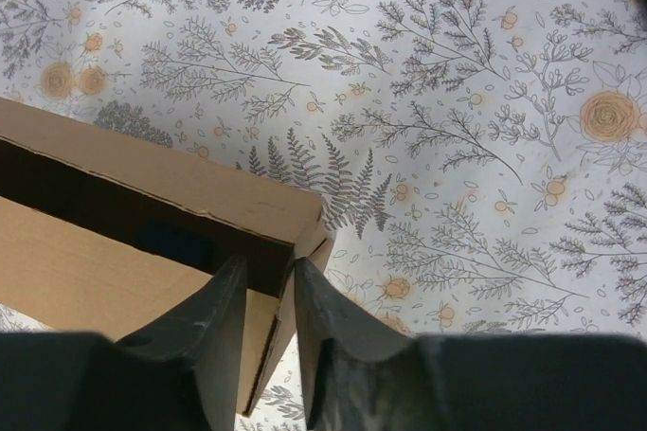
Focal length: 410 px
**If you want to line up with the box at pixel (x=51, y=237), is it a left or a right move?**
left

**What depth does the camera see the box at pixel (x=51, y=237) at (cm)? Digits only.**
19.8

